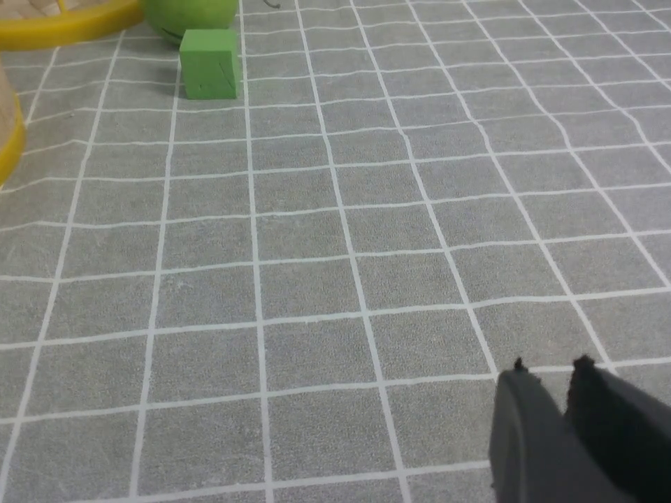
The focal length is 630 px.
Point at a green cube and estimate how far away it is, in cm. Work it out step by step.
Position in the image: (208, 47)
Opposite edges: (210, 29), (210, 99)
Size in the image = 99 - 29 = 70 px
Physical size ~ 4.6 cm
Depth = focal length * physical size / size in the image = 630 * 4.6 / 70 = 41.4 cm
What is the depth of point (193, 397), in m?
0.257
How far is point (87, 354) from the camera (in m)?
0.274
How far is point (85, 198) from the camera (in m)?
0.355
